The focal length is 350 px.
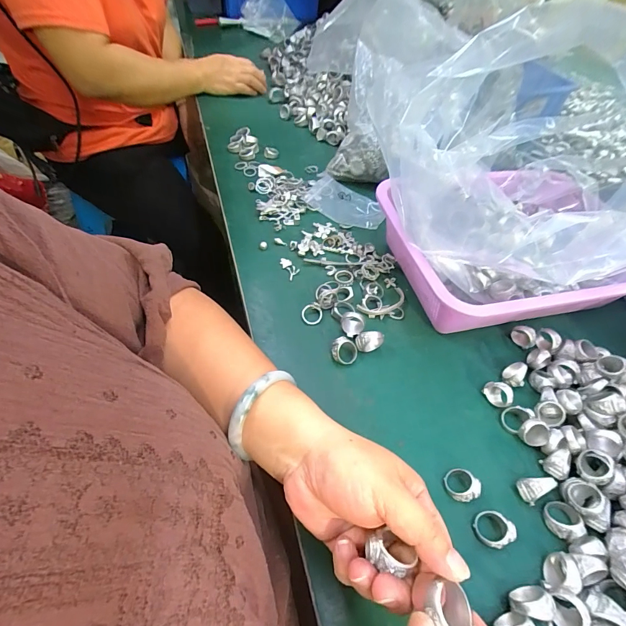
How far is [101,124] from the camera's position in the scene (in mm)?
724

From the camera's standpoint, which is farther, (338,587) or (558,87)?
(558,87)

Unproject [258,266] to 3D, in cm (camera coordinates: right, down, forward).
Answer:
(-6.8, -5.7, 43.9)

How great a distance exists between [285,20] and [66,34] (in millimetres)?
595

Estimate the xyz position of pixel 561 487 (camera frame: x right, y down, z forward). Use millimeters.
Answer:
(215, 151, 306)

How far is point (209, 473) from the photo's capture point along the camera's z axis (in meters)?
0.192

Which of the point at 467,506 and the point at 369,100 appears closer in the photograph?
the point at 467,506

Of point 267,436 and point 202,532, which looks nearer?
point 202,532

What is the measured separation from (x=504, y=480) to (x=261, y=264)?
0.338 metres

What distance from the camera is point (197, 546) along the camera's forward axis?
0.166m

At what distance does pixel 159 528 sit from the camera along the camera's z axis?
0.156 metres

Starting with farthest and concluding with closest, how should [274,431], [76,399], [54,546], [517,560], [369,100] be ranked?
[369,100]
[517,560]
[274,431]
[76,399]
[54,546]

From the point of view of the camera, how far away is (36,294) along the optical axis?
0.171 metres

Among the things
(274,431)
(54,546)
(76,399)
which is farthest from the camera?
(274,431)

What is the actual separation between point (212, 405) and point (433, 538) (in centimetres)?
16.3

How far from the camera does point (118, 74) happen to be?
1.866ft

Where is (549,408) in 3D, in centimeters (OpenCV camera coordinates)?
(22.8, 9.2, 34.2)

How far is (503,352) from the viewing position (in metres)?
0.397

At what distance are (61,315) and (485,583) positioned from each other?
0.337 metres

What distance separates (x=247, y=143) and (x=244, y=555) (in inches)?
22.63

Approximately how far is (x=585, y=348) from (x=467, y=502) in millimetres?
222

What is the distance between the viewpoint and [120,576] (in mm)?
141

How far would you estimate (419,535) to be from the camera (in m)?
0.186
